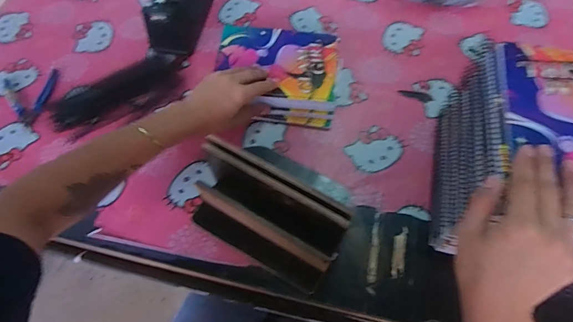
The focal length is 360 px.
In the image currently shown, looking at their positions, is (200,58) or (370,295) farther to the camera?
(200,58)

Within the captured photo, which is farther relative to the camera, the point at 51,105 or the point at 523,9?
the point at 523,9

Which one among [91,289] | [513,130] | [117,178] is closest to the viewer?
[513,130]

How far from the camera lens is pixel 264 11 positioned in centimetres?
70.6

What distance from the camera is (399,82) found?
62.1cm

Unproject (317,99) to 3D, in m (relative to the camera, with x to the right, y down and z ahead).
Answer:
(0.048, -0.097, 0.558)

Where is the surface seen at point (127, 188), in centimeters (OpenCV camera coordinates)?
(-23.4, 4.1, 52.6)

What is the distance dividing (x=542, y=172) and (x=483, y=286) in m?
0.12

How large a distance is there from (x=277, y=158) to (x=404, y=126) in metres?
0.21

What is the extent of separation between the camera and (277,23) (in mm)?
688

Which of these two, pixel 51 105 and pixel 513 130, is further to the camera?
pixel 51 105

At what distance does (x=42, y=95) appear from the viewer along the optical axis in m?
0.60

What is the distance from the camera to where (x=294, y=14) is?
0.70m

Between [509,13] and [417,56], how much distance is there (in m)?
0.23

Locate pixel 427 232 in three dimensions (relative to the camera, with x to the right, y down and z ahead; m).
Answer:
(0.196, 0.100, 0.495)

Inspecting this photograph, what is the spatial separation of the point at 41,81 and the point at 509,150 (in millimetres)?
715

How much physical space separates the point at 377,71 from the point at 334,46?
0.09 metres

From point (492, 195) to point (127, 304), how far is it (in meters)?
1.38

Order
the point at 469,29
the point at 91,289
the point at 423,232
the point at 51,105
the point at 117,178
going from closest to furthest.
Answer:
1. the point at 117,178
2. the point at 423,232
3. the point at 51,105
4. the point at 469,29
5. the point at 91,289

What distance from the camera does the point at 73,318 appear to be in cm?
129.7

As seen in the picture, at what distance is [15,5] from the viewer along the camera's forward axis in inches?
29.43

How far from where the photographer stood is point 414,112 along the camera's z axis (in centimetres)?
59.0

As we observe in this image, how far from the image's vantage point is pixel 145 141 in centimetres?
44.6
